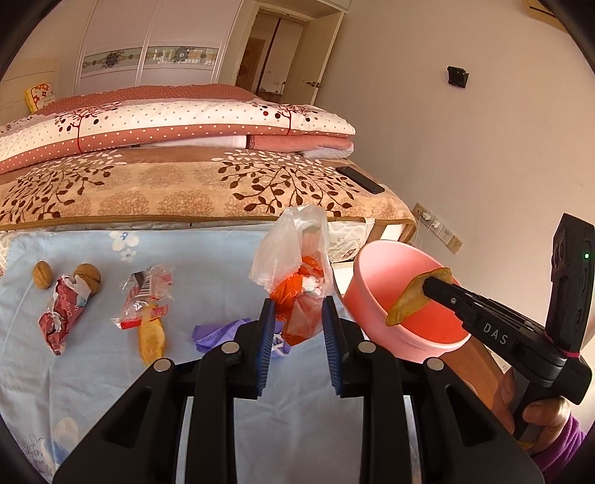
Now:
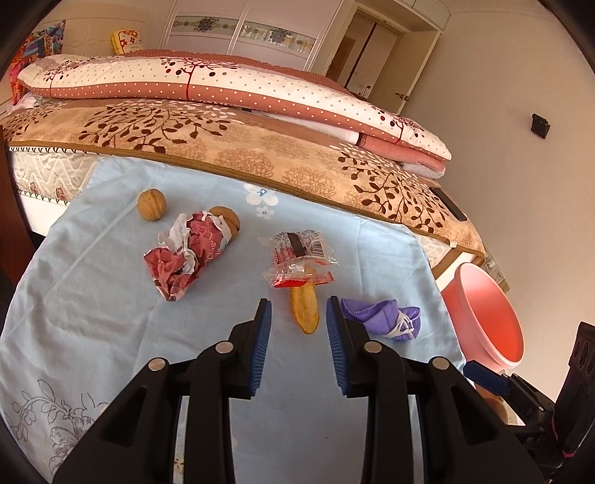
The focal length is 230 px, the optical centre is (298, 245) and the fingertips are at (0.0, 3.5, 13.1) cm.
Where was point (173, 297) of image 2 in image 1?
[57, 351]
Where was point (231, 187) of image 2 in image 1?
[99, 239]
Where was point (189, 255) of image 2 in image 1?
[55, 317]
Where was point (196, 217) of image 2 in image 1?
[60, 282]
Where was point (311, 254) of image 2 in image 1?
[140, 293]
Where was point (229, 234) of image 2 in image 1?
[86, 289]
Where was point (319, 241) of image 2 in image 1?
[150, 276]
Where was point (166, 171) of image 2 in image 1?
[53, 239]
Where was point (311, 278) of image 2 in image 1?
[144, 316]
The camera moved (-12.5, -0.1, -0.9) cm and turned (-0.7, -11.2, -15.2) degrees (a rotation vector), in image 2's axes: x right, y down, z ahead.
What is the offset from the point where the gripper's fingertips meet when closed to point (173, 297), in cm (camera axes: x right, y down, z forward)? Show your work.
Match in image 1: (57, 351)
Lens distortion: too large to triangulate
Depth ≈ 15.6 cm
Right of the camera ≈ -9.7 cm
Down from the camera ≈ 4.0 cm
Offset = (right, down, depth) − fingertips = (-9.7, 4.0, 15.6) − (0.0, 3.5, 13.1) = (-9.7, 0.5, 2.5) cm
Between the fingers? no
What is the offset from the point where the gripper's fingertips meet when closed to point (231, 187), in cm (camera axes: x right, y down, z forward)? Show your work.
Match in image 1: (99, 239)
Lens distortion: too large to triangulate
Depth ≈ 28.1 cm
Right of the camera ≈ -8.6 cm
Down from the camera ≈ -7.5 cm
Offset = (right, down, depth) − fingertips = (-8.6, -7.5, 28.1) − (0.0, 3.5, 13.1) = (-8.6, -11.0, 15.0) cm
Between the fingers? no
